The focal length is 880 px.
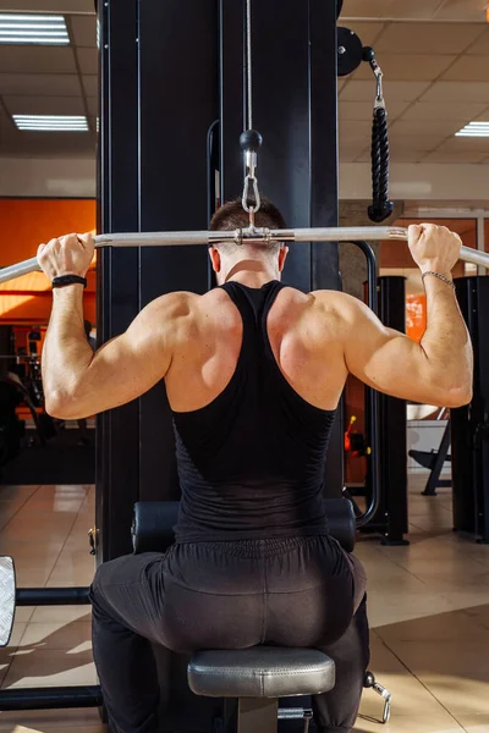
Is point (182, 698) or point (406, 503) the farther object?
point (406, 503)

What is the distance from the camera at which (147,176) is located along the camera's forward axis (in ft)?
7.69

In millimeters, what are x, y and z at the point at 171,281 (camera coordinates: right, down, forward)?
(-196, -229, 2361)

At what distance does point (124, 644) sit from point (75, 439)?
918cm

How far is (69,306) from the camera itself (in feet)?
5.63

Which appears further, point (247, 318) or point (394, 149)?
point (394, 149)

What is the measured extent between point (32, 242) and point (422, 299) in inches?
182

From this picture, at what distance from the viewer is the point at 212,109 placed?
238 centimetres

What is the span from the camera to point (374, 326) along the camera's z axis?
178cm

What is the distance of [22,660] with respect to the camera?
3223mm

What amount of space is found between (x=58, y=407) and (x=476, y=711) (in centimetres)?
182

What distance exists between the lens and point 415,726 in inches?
103

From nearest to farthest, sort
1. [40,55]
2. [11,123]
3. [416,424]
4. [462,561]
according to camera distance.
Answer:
[462,561]
[40,55]
[11,123]
[416,424]

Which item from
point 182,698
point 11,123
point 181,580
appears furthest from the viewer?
point 11,123

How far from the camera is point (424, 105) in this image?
7664 millimetres

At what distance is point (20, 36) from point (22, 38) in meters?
0.03

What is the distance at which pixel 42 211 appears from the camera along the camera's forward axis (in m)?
9.17

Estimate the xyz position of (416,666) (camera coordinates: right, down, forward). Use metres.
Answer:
(0.62, 1.08, 3.17)

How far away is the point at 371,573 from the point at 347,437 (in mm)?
1393

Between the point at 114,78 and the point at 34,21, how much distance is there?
4.13 m

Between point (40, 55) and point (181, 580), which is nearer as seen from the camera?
point (181, 580)

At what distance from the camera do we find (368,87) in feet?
23.9

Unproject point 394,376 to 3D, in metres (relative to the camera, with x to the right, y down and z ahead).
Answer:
(0.30, 0.02, 1.73)
